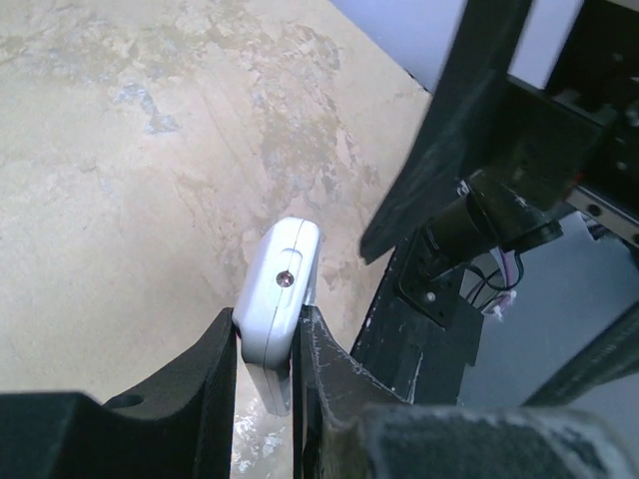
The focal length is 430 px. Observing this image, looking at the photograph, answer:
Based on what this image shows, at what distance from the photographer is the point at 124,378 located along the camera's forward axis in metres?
0.267

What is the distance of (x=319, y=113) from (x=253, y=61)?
0.296 ft

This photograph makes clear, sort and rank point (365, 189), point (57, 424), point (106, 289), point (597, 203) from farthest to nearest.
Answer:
point (365, 189), point (106, 289), point (597, 203), point (57, 424)

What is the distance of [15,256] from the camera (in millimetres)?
262

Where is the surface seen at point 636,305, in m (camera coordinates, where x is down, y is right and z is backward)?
(0.020, 0.093, -0.130)

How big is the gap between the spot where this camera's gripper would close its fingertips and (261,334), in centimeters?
3.2

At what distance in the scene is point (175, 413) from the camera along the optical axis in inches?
2.39

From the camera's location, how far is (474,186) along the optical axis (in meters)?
0.390

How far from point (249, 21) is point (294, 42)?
0.190 ft

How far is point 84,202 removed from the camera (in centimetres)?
29.9

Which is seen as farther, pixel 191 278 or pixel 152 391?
pixel 191 278

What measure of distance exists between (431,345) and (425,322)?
2.2 centimetres

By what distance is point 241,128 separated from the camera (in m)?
0.408

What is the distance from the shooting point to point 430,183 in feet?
0.571

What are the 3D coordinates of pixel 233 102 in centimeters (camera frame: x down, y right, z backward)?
(-13.4, -8.5, -41.7)

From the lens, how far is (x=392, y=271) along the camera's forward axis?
0.430m

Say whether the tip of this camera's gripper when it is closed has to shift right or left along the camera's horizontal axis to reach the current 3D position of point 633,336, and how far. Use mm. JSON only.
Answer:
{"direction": "right", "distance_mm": 106}

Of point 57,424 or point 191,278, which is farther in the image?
point 191,278

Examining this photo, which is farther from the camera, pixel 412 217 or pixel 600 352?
pixel 412 217

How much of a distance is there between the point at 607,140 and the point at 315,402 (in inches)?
6.15

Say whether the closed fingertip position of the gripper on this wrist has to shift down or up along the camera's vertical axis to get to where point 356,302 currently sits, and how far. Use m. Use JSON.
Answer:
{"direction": "down", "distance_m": 0.032}

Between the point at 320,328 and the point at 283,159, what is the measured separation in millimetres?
320

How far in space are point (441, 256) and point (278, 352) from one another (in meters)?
0.360

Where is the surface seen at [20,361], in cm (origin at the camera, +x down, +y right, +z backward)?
(7.2, -17.6, -24.1)

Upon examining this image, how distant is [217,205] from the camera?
1.176 ft

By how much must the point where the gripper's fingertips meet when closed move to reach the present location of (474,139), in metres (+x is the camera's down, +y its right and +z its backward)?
(-0.067, 0.080, -0.033)

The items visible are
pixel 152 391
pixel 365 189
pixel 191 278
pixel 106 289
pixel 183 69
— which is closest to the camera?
pixel 152 391
